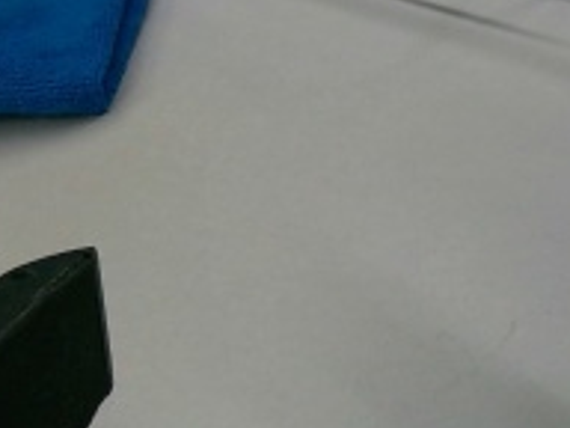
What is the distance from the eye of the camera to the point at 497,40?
0.213 meters

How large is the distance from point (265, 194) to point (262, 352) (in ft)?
0.177

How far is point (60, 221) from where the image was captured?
221 millimetres

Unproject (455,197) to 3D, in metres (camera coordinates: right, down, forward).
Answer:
(0.048, -0.005, 0.177)

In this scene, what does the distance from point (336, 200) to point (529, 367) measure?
0.074 meters

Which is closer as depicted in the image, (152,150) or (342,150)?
(342,150)

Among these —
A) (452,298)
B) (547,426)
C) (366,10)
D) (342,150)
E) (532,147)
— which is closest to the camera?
(547,426)

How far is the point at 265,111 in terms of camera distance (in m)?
0.226

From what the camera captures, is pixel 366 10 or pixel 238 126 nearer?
pixel 238 126

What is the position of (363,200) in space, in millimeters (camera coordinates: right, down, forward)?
(23, -4, 186)

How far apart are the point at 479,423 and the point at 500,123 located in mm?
93

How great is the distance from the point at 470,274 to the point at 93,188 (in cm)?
13.2

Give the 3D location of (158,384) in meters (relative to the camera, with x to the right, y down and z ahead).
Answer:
(-0.032, 0.044, 0.169)

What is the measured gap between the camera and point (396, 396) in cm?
14.6

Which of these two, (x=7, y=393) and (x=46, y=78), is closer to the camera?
(x=7, y=393)

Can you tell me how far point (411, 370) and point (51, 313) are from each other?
93 millimetres

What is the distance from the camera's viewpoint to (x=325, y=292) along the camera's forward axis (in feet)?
0.560

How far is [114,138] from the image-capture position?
0.792ft

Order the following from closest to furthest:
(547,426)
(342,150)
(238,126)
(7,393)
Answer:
(7,393), (547,426), (342,150), (238,126)

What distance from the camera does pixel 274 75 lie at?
23.7 centimetres

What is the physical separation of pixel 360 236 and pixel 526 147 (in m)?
0.055

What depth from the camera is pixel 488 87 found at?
20.0cm

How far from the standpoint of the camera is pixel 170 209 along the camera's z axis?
208 millimetres
